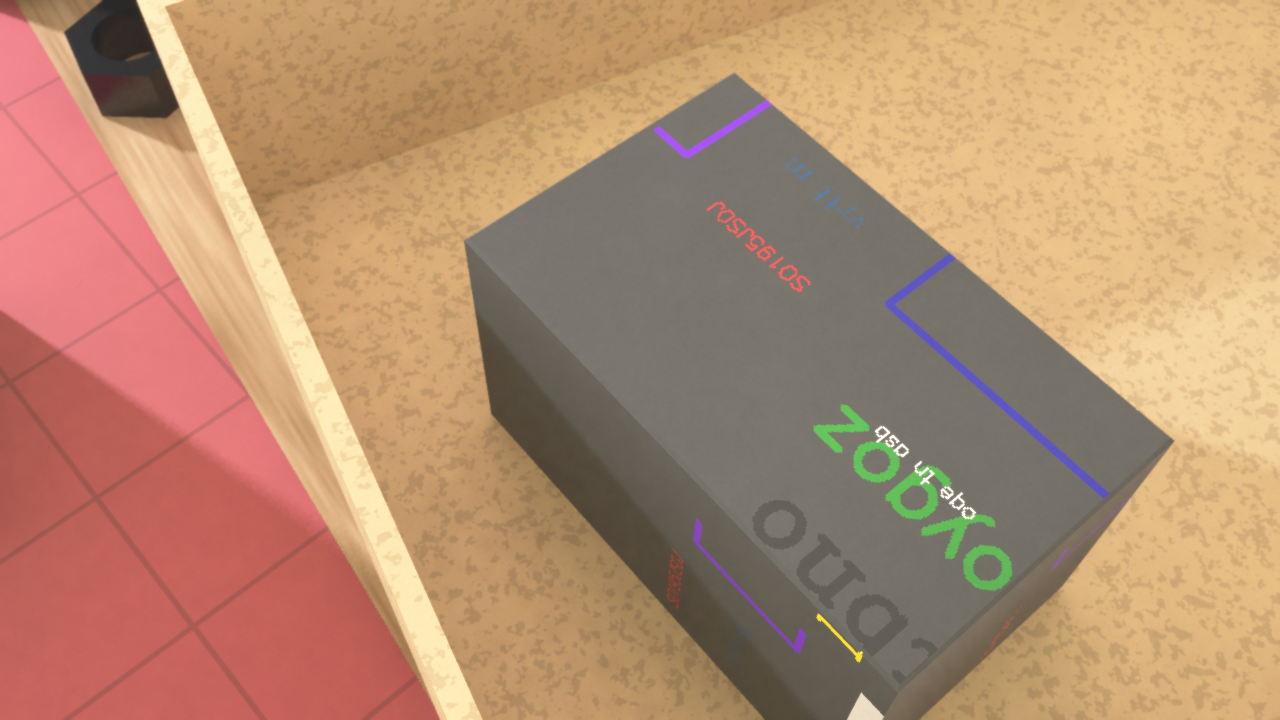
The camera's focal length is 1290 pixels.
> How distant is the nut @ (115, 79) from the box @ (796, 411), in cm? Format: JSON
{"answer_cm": 23}
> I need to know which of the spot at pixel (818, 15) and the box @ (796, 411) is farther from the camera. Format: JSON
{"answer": "spot at pixel (818, 15)"}
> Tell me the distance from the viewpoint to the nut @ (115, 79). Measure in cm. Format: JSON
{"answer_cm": 36}
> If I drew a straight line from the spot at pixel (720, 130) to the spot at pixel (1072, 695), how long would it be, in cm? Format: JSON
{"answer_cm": 14}
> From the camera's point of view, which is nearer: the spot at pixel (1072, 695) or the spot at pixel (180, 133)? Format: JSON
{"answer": "spot at pixel (1072, 695)"}
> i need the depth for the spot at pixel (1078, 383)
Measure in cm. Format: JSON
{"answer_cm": 24}
